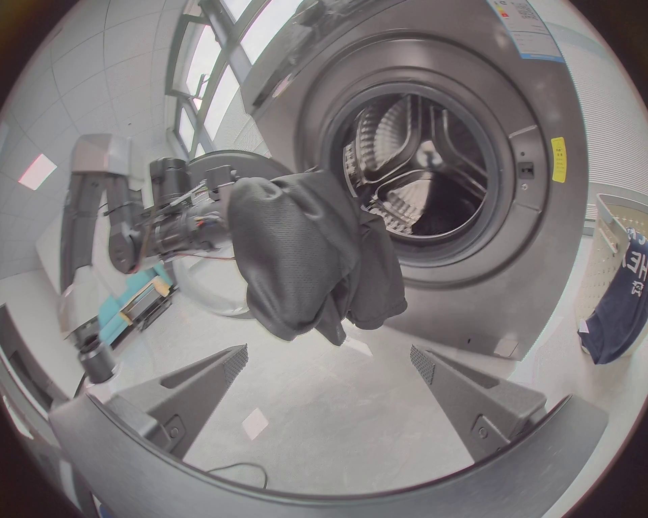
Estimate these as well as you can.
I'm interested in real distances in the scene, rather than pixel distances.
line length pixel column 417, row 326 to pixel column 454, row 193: 15.4 inches
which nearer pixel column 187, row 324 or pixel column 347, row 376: pixel column 347, row 376
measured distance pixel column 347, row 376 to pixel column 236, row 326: 29.3 inches
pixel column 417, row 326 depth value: 17.8 inches
